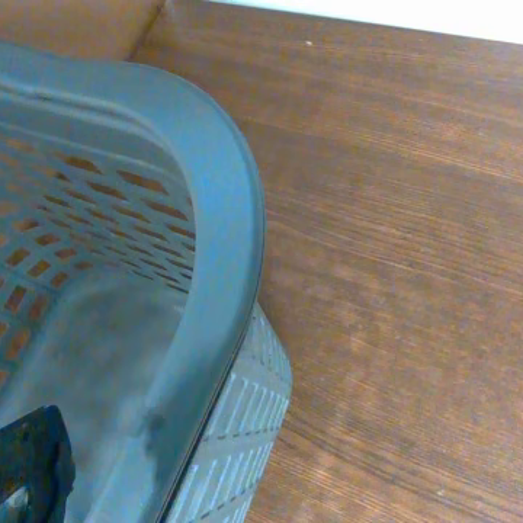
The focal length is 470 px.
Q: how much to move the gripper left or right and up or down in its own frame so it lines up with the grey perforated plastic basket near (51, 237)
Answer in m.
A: left by 0.194m / down by 0.069m
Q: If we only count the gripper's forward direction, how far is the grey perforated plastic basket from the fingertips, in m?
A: 0.260m
